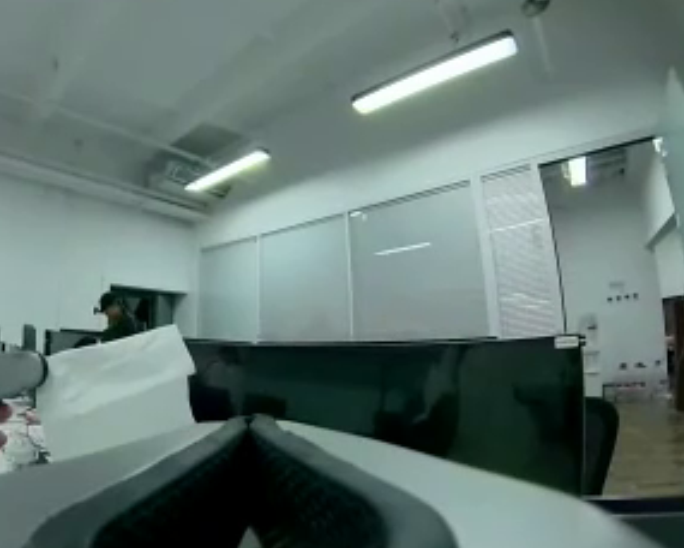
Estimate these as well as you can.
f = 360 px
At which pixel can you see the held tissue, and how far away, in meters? x=121, y=388, 0.20 m
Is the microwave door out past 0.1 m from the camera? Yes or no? no microwave door in view
